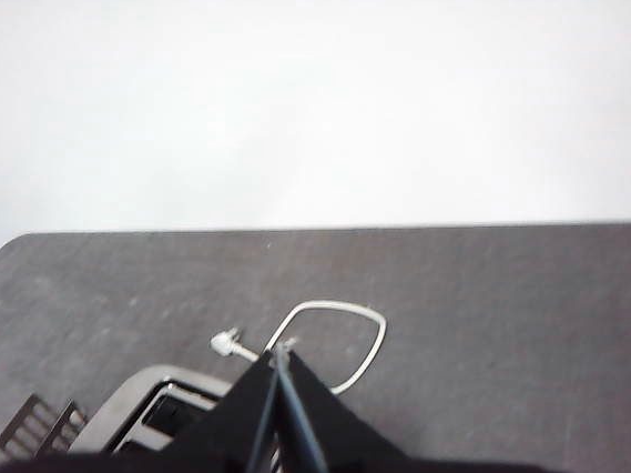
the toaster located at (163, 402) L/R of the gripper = left
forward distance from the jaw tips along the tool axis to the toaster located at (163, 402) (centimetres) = 29.4
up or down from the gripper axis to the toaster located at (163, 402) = down
